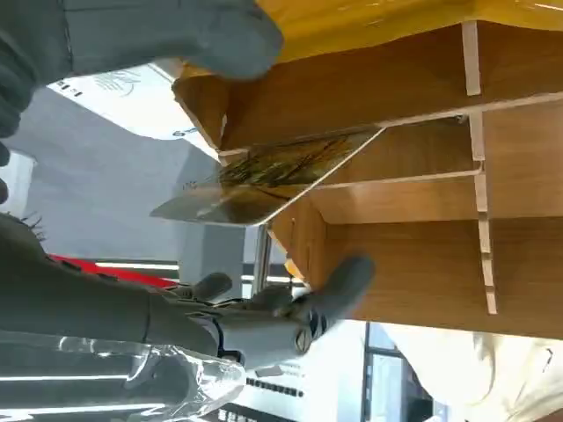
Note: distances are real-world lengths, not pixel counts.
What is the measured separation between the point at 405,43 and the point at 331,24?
0.105 ft

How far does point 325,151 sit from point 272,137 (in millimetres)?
27

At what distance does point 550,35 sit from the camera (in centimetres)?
11.3

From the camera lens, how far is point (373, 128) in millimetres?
133

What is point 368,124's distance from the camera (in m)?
0.132

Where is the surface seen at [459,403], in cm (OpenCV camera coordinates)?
(31.2, 34.0, 67.8)

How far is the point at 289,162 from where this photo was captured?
0.450ft

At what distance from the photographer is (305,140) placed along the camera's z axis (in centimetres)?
14.5

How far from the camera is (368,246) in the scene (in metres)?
0.243

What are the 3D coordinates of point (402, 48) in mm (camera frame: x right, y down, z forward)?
(42, -57, 137)

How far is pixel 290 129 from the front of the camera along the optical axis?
0.147m

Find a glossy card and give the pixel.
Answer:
[274, 176]

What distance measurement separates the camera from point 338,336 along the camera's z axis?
5.473m
